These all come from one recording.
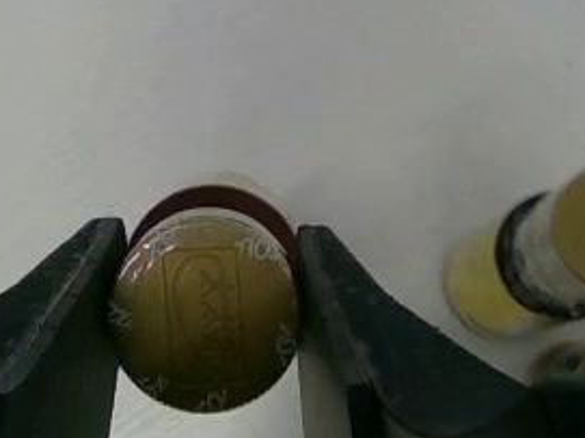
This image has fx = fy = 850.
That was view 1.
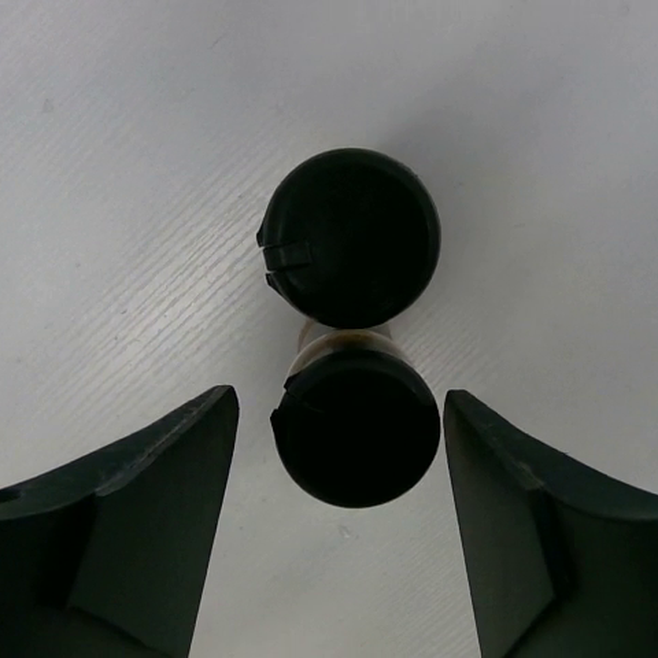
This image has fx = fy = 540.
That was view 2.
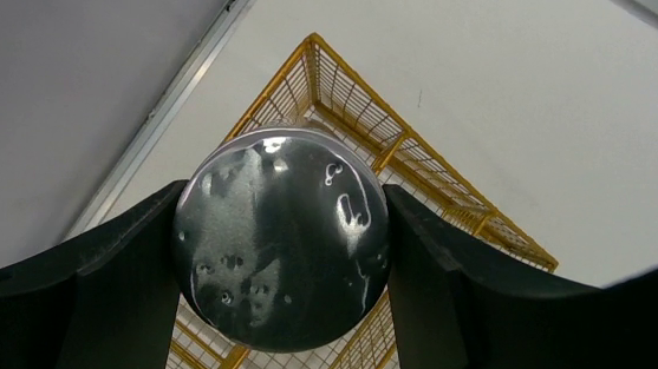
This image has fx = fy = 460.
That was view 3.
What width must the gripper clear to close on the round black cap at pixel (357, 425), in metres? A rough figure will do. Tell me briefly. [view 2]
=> I'd say 0.04 m.
